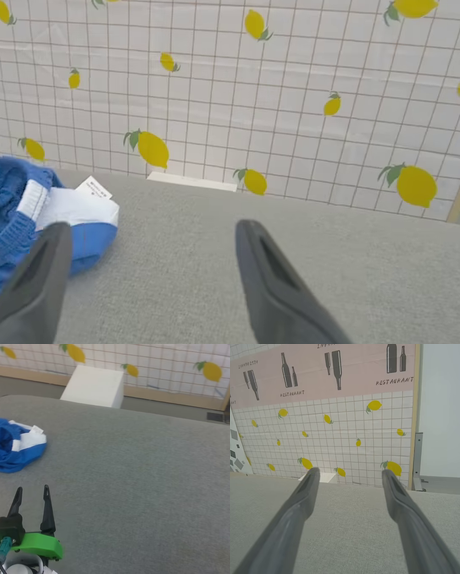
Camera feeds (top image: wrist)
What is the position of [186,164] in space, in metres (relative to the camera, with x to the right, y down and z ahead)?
(-0.112, -0.021, 1.039)

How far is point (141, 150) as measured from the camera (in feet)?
3.404

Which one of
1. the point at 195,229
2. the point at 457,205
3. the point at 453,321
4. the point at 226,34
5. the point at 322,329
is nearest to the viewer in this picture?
the point at 322,329

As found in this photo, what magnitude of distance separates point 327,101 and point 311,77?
0.200 feet

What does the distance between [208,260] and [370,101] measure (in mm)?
692

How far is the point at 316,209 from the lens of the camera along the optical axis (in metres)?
0.472

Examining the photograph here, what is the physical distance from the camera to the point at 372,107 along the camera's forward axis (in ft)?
3.100

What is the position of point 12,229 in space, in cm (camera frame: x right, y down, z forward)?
(-14.6, 3.8, 25.6)

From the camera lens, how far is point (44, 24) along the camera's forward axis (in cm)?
93.4

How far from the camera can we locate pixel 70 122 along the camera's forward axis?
1027mm

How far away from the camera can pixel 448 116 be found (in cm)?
93.7

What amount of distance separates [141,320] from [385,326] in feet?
0.557

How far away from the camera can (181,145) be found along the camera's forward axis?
1020mm

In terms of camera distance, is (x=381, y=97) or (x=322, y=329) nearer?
(x=322, y=329)

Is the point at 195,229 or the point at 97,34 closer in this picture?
the point at 195,229

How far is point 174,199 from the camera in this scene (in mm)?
455

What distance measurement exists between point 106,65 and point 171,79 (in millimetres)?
160

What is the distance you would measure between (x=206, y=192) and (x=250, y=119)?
0.523 m

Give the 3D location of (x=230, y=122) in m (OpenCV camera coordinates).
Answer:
(-0.004, -0.115, 0.987)

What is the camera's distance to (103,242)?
0.316 metres

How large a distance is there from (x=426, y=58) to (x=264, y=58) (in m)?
0.300

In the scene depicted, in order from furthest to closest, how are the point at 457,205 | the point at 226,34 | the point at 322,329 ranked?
the point at 457,205 → the point at 226,34 → the point at 322,329

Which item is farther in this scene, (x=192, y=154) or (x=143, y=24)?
(x=192, y=154)
